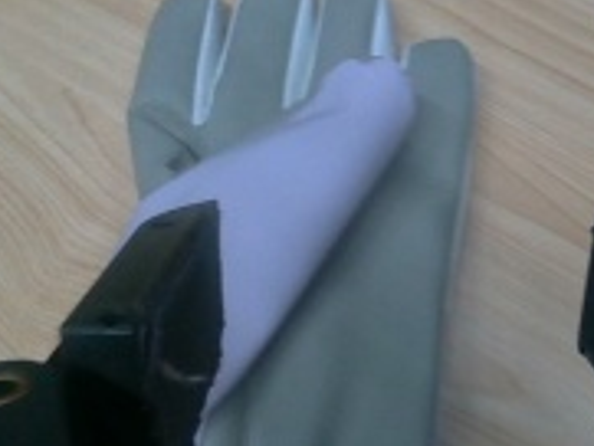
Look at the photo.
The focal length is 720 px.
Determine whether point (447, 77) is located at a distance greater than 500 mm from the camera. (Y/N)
N
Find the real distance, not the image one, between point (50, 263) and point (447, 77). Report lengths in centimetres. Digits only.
14.5
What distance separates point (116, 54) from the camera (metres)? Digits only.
0.274
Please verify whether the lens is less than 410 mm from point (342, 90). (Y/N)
Y
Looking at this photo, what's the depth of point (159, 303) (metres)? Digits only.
0.076
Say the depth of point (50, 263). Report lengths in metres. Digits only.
0.235
